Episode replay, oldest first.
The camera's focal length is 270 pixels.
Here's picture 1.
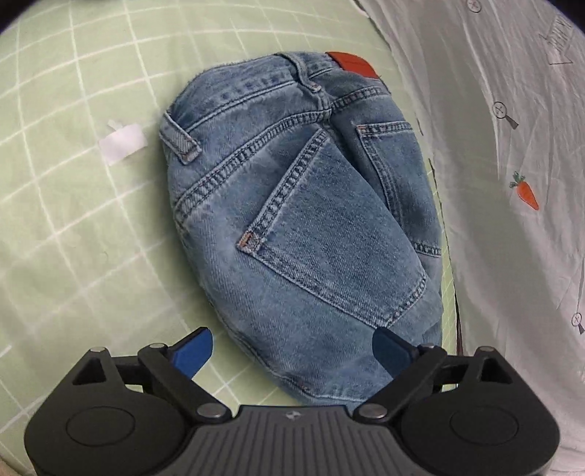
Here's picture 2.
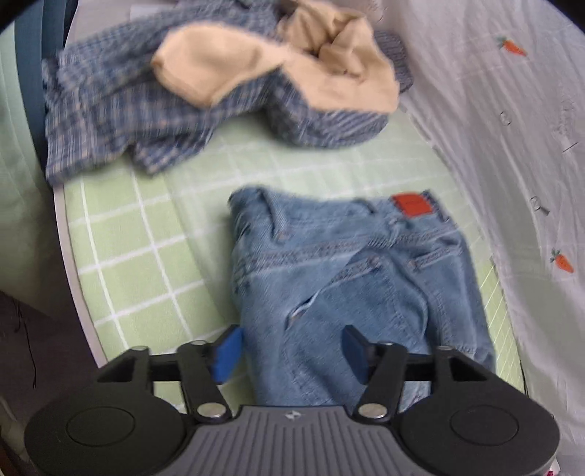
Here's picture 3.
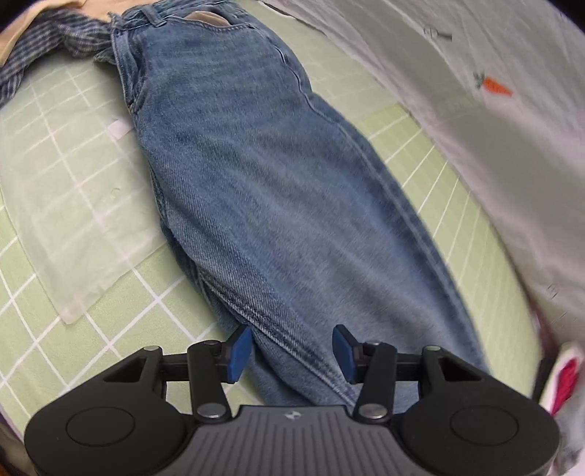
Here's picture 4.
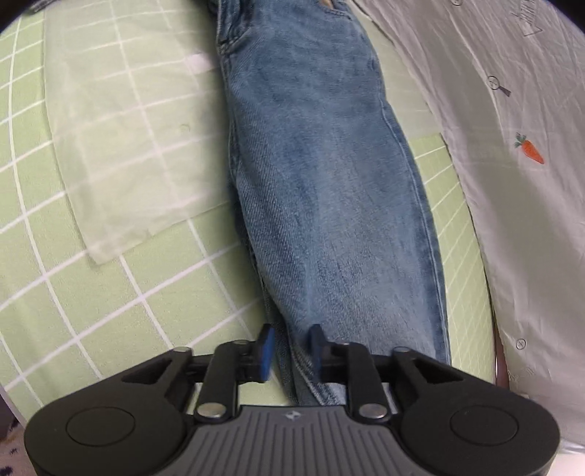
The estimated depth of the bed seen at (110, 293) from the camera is 0.122 m.
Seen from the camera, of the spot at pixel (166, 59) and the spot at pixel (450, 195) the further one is the spot at pixel (450, 195).
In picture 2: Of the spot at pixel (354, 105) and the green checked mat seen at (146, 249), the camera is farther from the spot at pixel (354, 105).
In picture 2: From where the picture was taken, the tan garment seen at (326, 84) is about 0.311 m away.
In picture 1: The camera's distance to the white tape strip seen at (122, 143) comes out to 0.124 m.
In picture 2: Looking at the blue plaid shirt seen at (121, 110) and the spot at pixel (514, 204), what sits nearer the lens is the blue plaid shirt seen at (121, 110).
